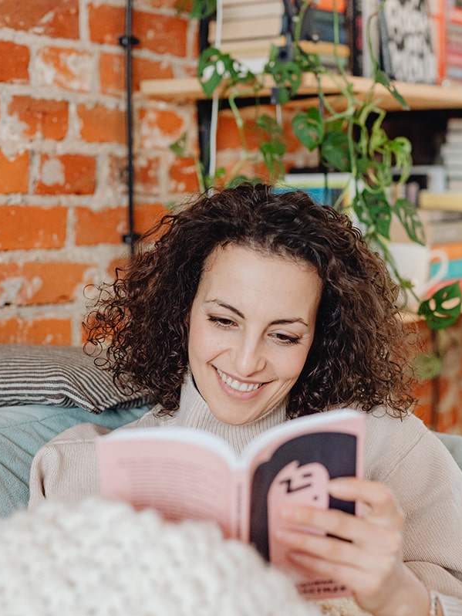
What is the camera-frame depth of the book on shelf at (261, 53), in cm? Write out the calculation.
Edges: (224, 53), (347, 45)
True size across the view ≈ 23.9 cm
Size in the image = √((347 − 224)² + (53 − 45)²) = 123 px
Focal length ≈ 940 px
Depth = focal length × true size ÷ size in the image = 940 × 23.9 ÷ 123 = 182.7 cm
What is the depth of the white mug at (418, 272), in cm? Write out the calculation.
Edges: (414, 243), (414, 310)
True size across the view ≈ 14.3 cm
Size in the image = 310 − 243 = 67 px
Depth = focal length × true size ÷ size in the image = 940 × 14.3 ÷ 67 = 200.6 cm
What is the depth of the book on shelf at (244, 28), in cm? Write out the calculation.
Edges: (208, 33), (281, 26)
True size across the view ≈ 14.4 cm
Size in the image = √((281 − 208)² + (33 − 26)²) = 73 px
Depth = focal length × true size ÷ size in the image = 940 × 14.4 ÷ 73 = 185.4 cm
